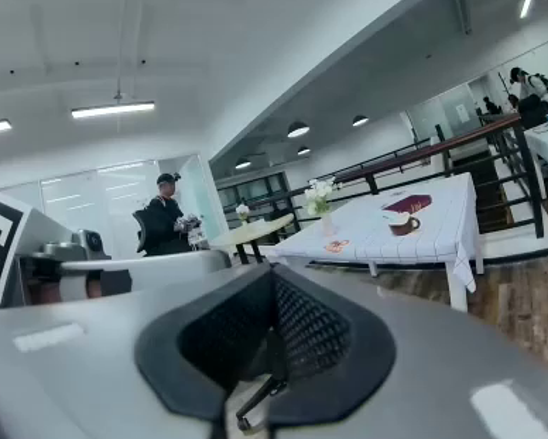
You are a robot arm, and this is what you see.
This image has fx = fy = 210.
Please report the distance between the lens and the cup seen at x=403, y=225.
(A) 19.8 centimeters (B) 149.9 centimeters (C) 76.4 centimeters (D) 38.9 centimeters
C
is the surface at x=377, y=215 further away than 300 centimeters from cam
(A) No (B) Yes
A
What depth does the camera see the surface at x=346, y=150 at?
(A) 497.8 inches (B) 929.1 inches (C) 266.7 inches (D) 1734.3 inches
C
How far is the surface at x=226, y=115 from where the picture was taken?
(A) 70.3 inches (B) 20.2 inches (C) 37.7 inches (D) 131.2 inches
D
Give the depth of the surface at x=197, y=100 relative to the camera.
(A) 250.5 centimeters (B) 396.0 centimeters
B
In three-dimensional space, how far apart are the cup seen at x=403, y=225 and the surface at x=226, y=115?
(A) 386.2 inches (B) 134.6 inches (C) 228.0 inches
B
